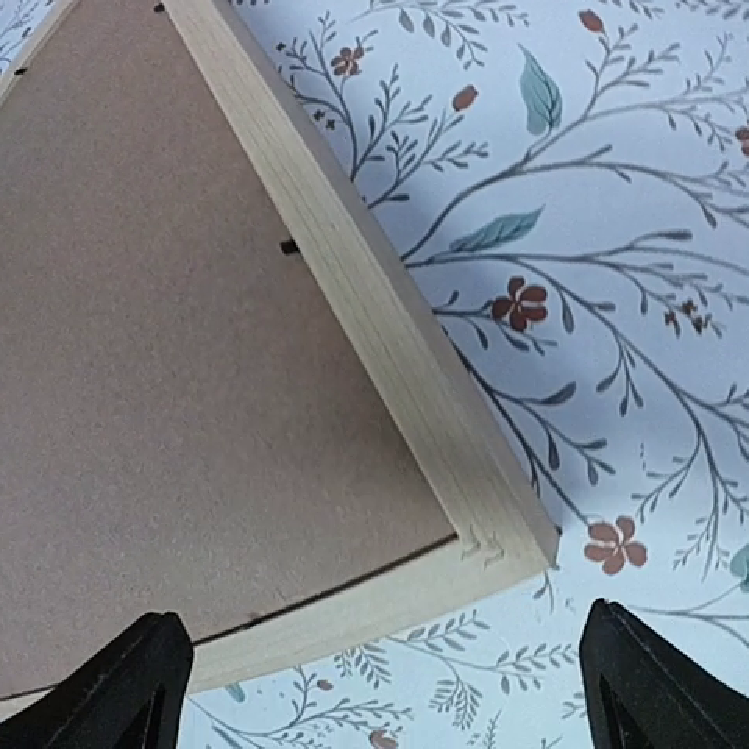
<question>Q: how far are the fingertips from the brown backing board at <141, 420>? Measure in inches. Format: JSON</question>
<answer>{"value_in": 5.3}</answer>
